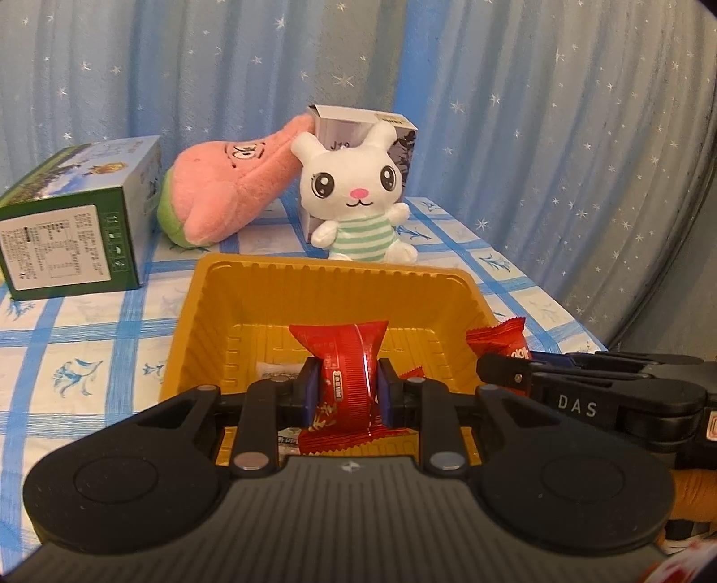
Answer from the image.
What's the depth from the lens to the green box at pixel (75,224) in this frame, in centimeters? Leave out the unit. 26.2
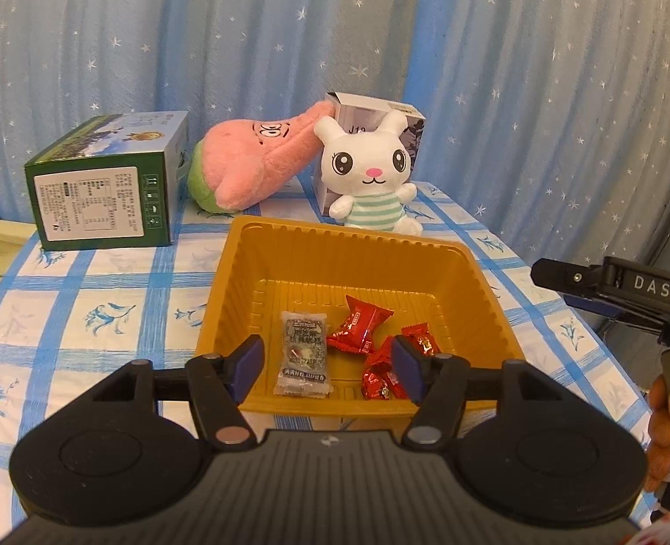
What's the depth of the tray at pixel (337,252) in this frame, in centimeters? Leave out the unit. 35.7
